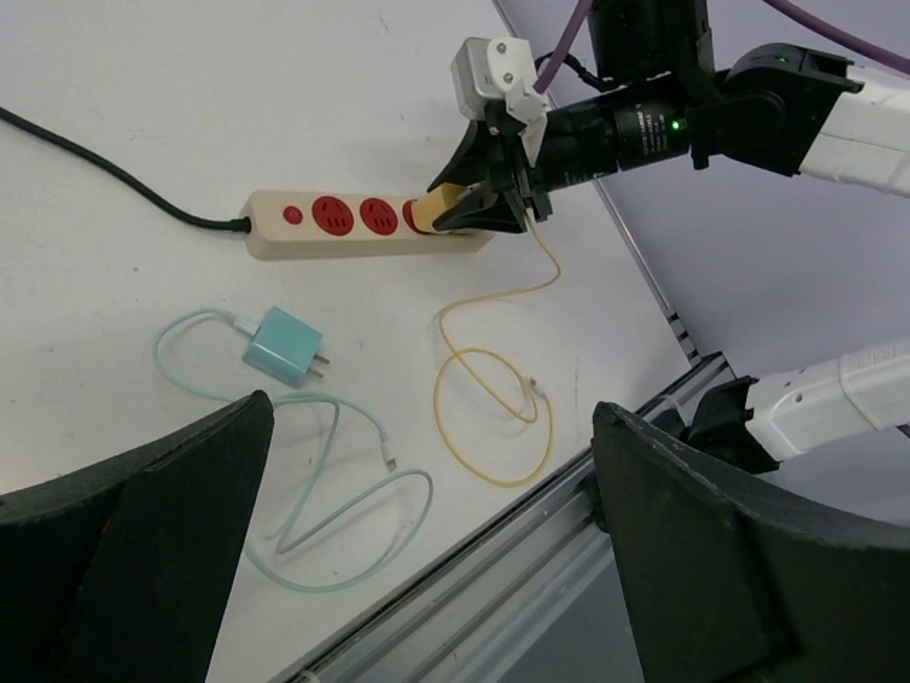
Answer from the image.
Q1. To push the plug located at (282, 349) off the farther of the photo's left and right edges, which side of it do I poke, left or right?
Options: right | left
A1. left

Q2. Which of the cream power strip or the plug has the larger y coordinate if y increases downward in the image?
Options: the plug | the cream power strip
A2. the plug

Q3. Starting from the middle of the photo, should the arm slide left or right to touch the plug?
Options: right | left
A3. left

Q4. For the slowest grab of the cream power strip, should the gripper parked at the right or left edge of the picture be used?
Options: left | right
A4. right

